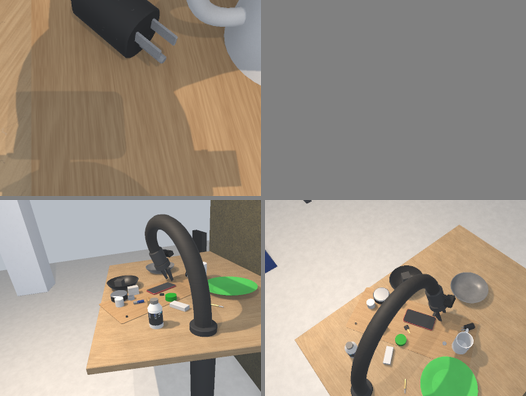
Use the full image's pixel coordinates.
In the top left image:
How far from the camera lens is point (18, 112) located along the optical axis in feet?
0.514

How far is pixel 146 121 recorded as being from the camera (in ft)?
0.516

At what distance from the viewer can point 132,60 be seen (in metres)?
0.174

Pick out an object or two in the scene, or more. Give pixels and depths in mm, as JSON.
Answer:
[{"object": "plug", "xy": [118, 13], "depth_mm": 151}]

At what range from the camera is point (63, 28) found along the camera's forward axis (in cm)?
18.1

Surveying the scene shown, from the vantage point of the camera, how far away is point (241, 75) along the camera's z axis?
0.577 feet

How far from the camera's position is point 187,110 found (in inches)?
6.40

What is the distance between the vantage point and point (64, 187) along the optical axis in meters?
0.138

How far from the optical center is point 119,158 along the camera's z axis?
14.7cm
